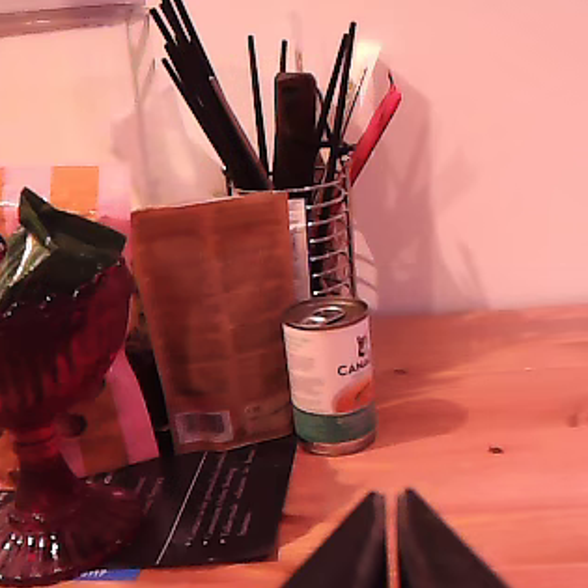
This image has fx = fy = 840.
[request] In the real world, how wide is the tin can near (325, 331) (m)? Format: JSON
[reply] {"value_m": 0.052}
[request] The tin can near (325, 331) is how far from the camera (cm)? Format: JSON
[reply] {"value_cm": 48.6}
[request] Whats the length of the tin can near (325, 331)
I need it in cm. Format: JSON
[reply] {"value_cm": 10.1}
